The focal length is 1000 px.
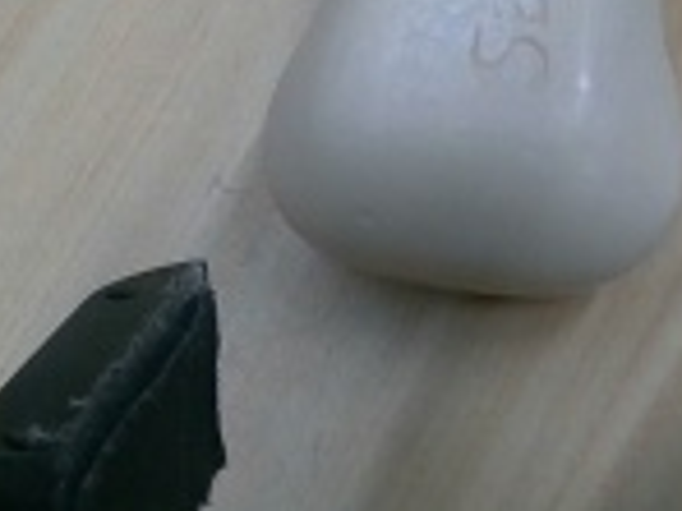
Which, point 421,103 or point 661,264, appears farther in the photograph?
point 661,264

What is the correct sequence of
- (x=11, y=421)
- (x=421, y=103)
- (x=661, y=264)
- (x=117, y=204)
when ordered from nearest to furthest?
1. (x=11, y=421)
2. (x=421, y=103)
3. (x=661, y=264)
4. (x=117, y=204)

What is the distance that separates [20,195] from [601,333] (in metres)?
0.089

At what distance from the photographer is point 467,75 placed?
112 millimetres

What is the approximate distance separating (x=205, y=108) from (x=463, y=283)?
5.5cm

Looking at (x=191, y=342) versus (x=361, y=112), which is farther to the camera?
(x=361, y=112)

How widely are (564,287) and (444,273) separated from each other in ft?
0.047

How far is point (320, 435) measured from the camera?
0.452ft

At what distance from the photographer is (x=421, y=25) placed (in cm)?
11.5

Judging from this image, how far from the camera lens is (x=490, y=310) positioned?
13.7 cm

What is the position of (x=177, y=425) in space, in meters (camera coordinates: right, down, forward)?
(-0.014, 0.015, 0.088)

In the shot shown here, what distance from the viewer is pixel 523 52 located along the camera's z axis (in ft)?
0.367

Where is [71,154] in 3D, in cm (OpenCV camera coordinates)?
(-4.0, -1.5, 15.7)

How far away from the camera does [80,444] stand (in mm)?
72

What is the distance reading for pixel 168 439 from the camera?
0.283ft

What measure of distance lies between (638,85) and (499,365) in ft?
0.140

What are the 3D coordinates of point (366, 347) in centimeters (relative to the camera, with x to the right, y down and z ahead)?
(0.4, 1.3, 13.9)

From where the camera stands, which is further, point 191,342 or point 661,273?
point 661,273

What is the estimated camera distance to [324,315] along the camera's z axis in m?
0.142

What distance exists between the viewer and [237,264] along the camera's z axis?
5.77 inches

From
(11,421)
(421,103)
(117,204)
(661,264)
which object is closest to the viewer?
(11,421)

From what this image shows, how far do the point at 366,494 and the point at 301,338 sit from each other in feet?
0.077

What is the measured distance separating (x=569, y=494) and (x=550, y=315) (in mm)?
24
